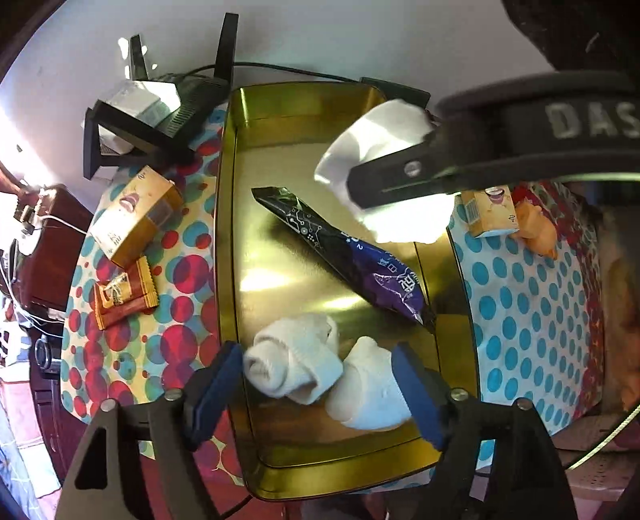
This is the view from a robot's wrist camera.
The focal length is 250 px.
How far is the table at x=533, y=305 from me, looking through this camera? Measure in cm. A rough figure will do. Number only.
21

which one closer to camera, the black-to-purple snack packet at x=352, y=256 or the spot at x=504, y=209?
black-to-purple snack packet at x=352, y=256

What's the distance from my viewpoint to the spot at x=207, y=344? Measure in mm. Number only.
165

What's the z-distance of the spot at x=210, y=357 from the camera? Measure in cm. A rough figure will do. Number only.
16

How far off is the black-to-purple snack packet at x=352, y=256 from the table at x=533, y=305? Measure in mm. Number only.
241

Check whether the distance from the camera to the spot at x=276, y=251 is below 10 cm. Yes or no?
no

